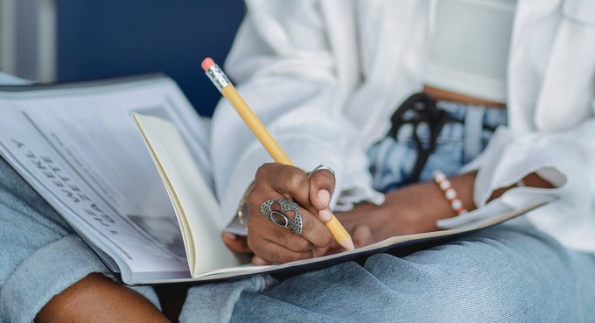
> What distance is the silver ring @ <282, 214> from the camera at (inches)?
28.2 inches
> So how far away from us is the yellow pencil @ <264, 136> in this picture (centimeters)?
72.8 centimeters
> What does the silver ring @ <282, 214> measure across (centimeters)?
2.0 centimeters
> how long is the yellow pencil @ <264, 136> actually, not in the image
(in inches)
6.7 inches
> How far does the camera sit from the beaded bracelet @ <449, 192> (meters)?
0.914 meters
